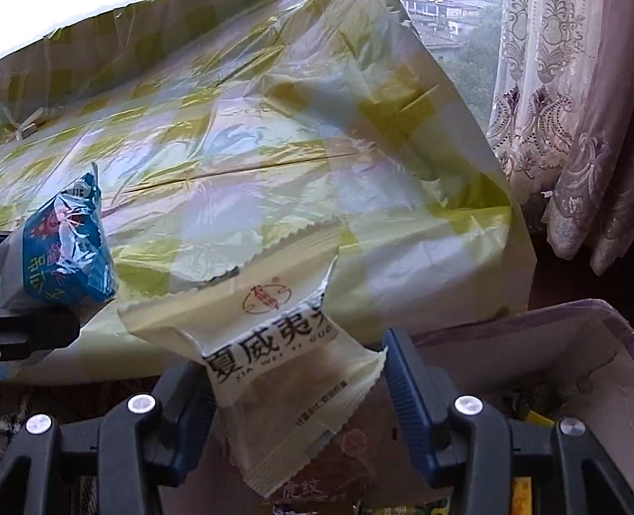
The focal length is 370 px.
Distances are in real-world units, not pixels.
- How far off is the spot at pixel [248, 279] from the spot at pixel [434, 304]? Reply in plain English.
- The 3D distance between the spot at pixel [434, 304] and the spot at pixel [248, 279] comes to 5 in.
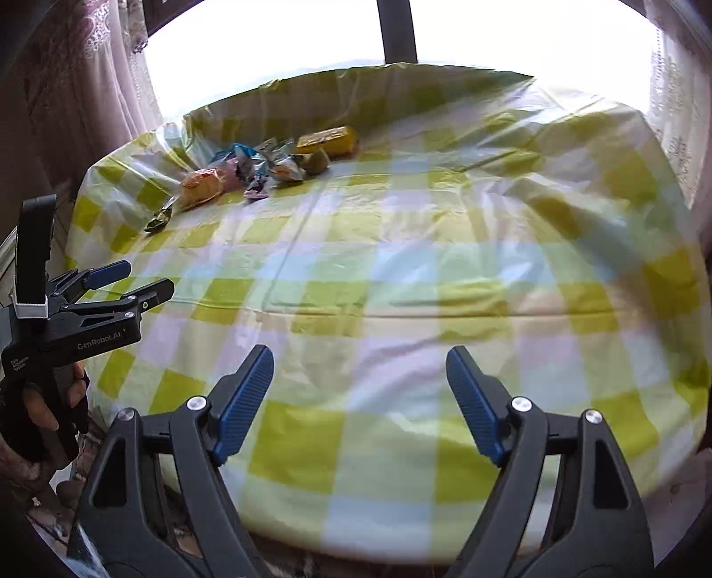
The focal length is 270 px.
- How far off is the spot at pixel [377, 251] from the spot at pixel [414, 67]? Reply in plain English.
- The 3D distance between the spot at pixel [414, 67] and the spot at pixel [377, 251] comes to 16 in.
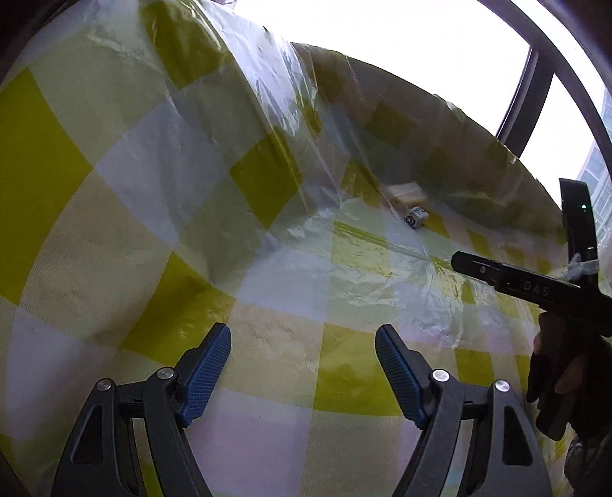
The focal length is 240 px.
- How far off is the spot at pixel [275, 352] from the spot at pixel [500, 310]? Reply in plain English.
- The 3D distance between the spot at pixel [500, 310] and the spot at pixel [275, 352] comes to 10 in.
